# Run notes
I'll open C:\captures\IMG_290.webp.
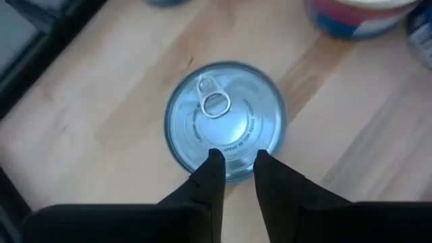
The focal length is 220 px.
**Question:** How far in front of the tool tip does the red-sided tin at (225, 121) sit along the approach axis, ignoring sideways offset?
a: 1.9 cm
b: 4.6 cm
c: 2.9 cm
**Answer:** b: 4.6 cm

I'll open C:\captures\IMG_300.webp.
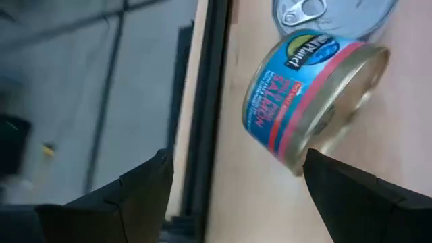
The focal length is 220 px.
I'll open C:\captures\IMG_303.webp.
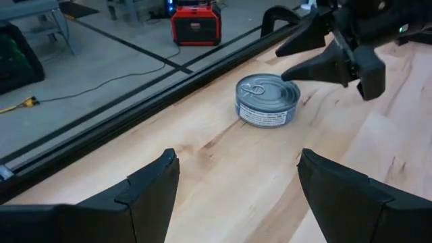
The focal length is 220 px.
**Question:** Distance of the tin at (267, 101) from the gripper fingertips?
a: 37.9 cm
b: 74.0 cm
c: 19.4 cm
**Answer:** c: 19.4 cm

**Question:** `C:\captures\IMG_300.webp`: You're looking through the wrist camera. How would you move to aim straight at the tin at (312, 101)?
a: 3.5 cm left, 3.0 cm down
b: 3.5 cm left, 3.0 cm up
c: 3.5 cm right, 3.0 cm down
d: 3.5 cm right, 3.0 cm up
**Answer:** d: 3.5 cm right, 3.0 cm up

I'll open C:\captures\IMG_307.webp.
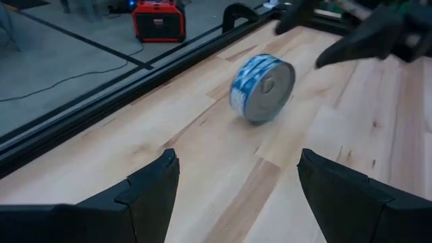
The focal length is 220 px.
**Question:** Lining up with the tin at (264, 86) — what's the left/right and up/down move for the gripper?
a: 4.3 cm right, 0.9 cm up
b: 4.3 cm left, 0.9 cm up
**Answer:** a: 4.3 cm right, 0.9 cm up

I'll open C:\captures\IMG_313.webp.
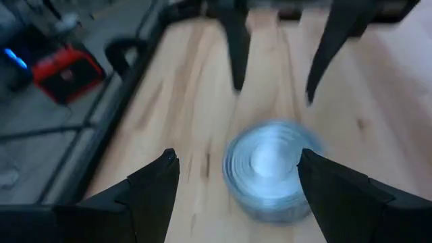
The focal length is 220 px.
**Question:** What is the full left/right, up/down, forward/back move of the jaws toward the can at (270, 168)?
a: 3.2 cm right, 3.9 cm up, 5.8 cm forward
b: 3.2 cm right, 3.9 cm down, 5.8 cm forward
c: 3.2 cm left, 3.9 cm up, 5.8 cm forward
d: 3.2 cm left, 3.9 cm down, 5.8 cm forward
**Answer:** b: 3.2 cm right, 3.9 cm down, 5.8 cm forward

